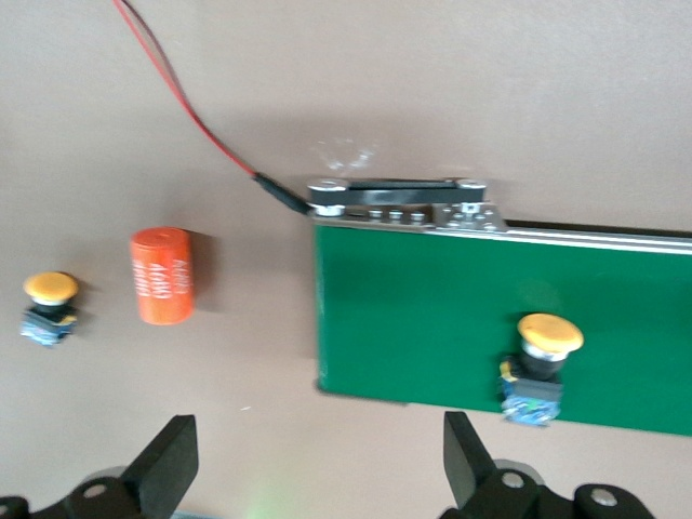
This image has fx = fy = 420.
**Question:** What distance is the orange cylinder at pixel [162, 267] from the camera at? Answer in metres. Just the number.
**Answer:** 0.361

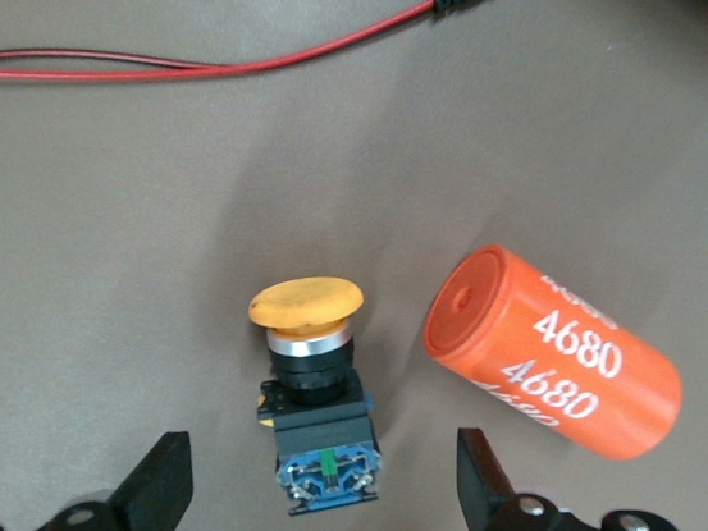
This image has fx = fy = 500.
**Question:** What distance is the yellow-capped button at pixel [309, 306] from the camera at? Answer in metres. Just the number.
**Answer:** 0.156

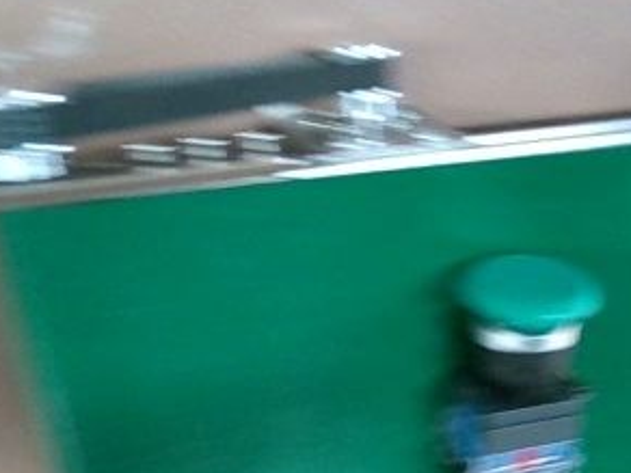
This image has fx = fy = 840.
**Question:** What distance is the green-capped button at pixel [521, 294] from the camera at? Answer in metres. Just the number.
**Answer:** 0.250

